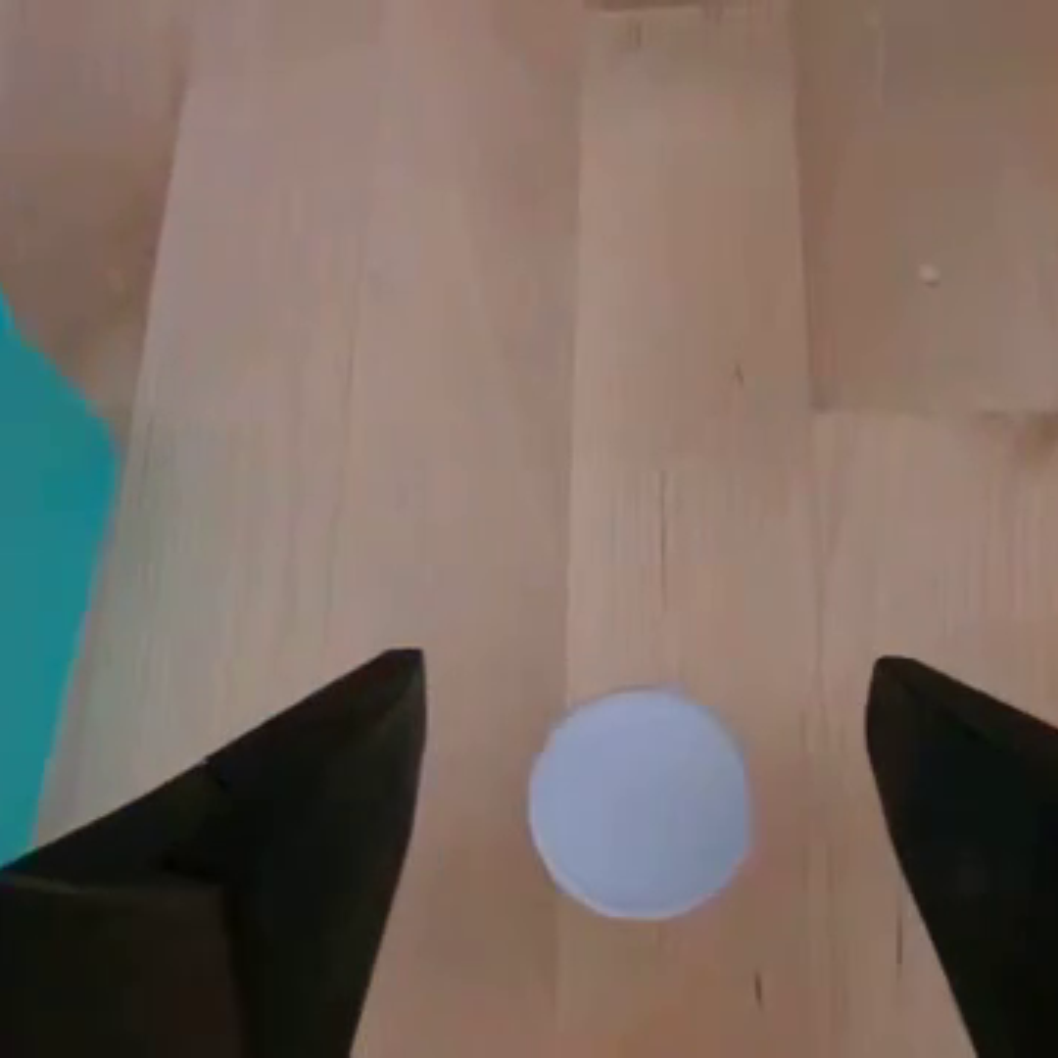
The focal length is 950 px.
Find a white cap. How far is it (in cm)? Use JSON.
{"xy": [636, 780], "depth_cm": 11.3}
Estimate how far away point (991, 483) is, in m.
0.18
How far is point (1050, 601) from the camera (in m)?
0.17
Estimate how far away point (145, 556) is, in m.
0.19
